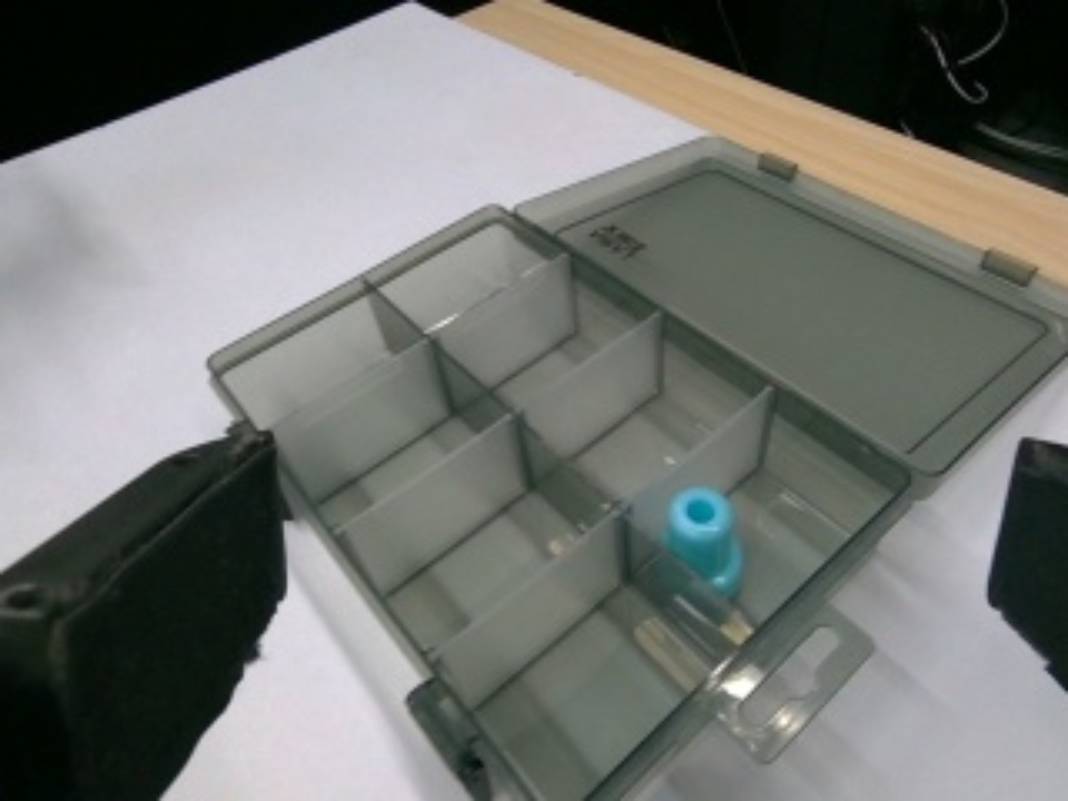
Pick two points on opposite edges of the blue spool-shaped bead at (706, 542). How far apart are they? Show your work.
Real size: about 2.1 cm
Opposite edges: (665, 542), (739, 542)
Apparent size = 739 - 665 = 74 px
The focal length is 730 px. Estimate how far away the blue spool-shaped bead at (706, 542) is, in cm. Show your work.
Depth = focal length * real size / apparent size = 730 * 2.1 / 74 = 20.7 cm
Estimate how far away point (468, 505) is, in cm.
23.6
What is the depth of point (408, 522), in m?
0.220
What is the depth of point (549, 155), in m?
0.401
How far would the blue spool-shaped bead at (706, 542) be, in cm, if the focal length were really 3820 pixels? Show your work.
Depth = focal length * real size / apparent size = 3820 * 2.1 / 74 = 108.4 cm
